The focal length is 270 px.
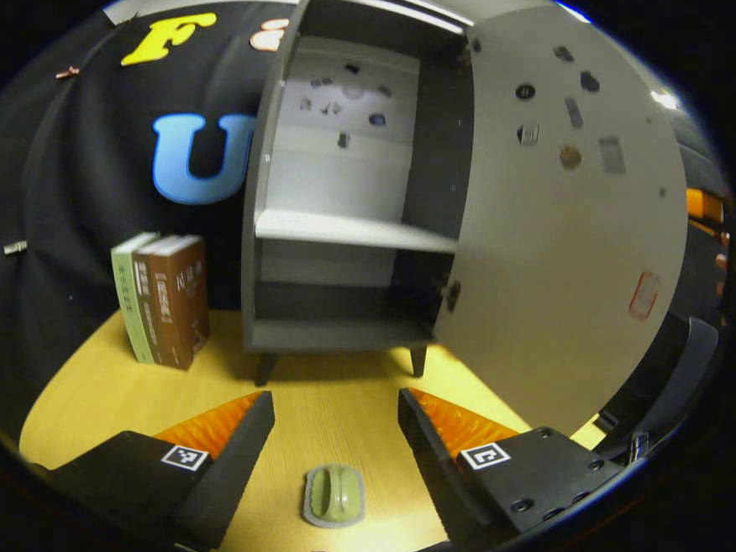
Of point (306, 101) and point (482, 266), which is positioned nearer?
point (482, 266)

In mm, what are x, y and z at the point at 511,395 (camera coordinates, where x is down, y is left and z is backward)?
(185, -204, -301)

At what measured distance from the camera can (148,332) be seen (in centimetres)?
37.4

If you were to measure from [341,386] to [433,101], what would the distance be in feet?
2.592

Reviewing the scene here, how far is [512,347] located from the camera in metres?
0.322

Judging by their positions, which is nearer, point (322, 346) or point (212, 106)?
point (322, 346)

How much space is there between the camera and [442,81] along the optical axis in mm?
486

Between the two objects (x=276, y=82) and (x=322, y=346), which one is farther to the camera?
(x=322, y=346)

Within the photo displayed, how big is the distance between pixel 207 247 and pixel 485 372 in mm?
775

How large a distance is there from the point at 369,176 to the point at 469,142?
301 millimetres

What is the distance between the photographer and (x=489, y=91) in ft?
1.118

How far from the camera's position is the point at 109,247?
0.521 m

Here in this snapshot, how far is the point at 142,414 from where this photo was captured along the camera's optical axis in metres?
0.276

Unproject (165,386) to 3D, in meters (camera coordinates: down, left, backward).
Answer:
(0.248, 0.377, -0.366)

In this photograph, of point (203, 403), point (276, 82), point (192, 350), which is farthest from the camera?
point (192, 350)

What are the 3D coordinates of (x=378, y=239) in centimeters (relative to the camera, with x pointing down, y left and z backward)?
(-6.1, -1.6, -39.5)

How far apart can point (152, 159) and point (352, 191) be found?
0.602 metres

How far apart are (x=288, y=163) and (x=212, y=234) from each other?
0.332m

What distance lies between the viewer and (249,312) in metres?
0.388

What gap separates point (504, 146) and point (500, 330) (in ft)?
1.042

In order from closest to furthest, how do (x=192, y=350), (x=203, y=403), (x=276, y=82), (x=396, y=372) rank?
(x=276, y=82)
(x=203, y=403)
(x=192, y=350)
(x=396, y=372)

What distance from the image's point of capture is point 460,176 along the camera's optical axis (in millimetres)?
473

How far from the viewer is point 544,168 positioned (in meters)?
0.274
